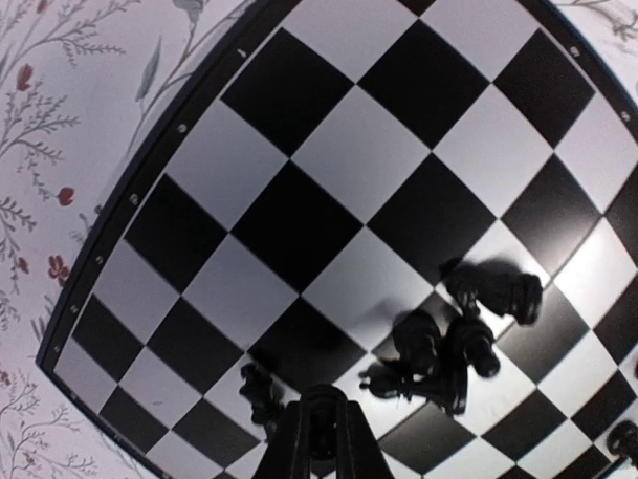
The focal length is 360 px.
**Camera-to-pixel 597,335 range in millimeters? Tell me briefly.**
About 110 millimetres from the camera.

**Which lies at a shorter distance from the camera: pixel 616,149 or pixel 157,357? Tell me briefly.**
Going with pixel 616,149.

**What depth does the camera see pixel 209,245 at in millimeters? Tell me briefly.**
Close to 119 millimetres.

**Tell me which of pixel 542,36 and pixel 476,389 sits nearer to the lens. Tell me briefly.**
Going with pixel 542,36.

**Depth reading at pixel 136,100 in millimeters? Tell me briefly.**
Looks like 128 millimetres.

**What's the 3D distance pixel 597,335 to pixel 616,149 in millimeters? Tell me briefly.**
About 73 millimetres.

